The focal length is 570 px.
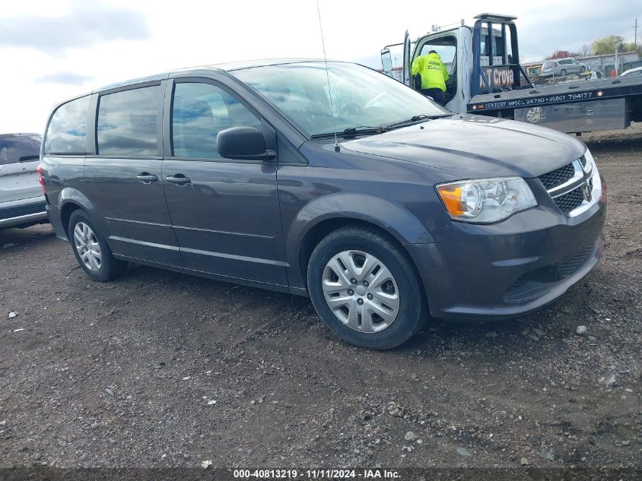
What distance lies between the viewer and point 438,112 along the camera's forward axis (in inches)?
179

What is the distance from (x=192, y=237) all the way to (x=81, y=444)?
1.77 meters

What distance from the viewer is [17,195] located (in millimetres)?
7622

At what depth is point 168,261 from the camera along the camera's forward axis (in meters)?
4.69

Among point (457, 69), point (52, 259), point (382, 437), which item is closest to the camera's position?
point (382, 437)

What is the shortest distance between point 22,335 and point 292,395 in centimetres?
265

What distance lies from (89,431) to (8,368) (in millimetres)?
1317

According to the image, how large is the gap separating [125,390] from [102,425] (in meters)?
0.37

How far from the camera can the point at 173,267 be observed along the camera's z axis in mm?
4702

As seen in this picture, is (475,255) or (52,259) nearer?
(475,255)

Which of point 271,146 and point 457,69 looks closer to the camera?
point 271,146

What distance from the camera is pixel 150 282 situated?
5.49 meters

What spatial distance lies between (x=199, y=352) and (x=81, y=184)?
2401 millimetres

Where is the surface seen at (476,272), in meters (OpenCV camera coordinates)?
(0.81, 0.17, 2.99)

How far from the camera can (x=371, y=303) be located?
338 centimetres

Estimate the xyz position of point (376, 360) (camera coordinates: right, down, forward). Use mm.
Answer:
(330, 709, 3367)

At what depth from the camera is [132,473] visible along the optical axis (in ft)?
8.66

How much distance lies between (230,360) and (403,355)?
1.10 m

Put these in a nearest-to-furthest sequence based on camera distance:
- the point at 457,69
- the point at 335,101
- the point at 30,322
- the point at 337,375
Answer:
the point at 337,375 → the point at 335,101 → the point at 30,322 → the point at 457,69

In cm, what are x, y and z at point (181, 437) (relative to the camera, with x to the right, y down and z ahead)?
(-70, 99, 287)

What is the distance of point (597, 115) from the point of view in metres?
9.74

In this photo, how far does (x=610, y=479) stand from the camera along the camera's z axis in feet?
7.23

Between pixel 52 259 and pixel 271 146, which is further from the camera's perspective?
pixel 52 259
